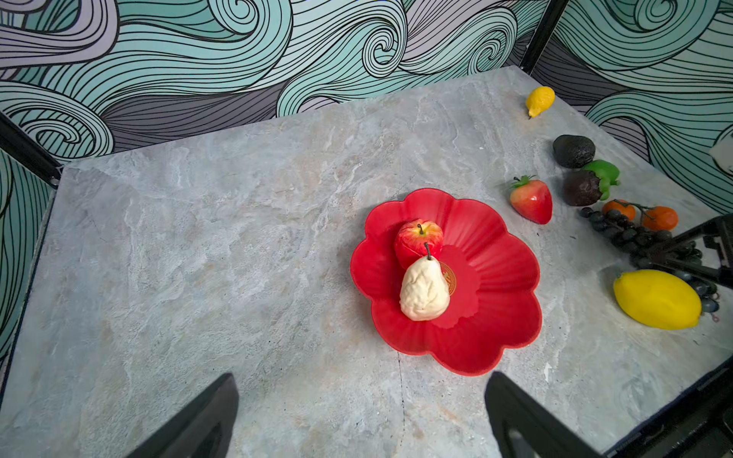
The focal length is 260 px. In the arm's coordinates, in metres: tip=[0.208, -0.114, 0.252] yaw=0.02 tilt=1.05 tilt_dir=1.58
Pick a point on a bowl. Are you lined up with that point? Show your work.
Bowl: at (490, 320)
Spot straight below the gripper: (353, 407)
Error right in the picture ≈ 0.183 m
Error up in the picture ≈ 0.092 m
Picture right, in the arm's axes = (cos(yaw), sin(yaw)) = (cos(0.02), sin(0.02)) = (1.000, 0.020)
Picture up, in the arm's axes = (-sin(yaw), cos(yaw)) = (-0.020, 1.000)
Move = error right × picture right + error up × picture up = 0.183 × (1.000, 0.020) + 0.092 × (-0.020, 1.000) = (0.181, 0.096) m
Target = tip + move = (0.208, -0.114) + (0.181, 0.096) = (0.389, -0.018) m
Distance to move = √(0.181² + 0.096²) = 0.205 m
Lined up (within 0.02 m)? 0.205 ≥ 0.02, so no
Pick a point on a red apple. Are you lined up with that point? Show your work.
Red apple: at (421, 231)
Spot straight below the gripper: (353, 407)
Error right in the picture ≈ 0.091 m
Error up in the picture ≈ 0.190 m
Picture right, in the arm's axes = (cos(yaw), sin(yaw)) = (cos(0.02), sin(0.02)) = (1.000, 0.020)
Picture up, in the arm's axes = (-sin(yaw), cos(yaw)) = (-0.020, 1.000)
Move = error right × picture right + error up × picture up = 0.091 × (1.000, 0.020) + 0.190 × (-0.020, 1.000) = (0.087, 0.192) m
Target = tip + move = (0.208, -0.114) + (0.087, 0.192) = (0.295, 0.078) m
Distance to move = √(0.087² + 0.192²) = 0.211 m
Lined up (within 0.02 m)? 0.211 ≥ 0.02, so no
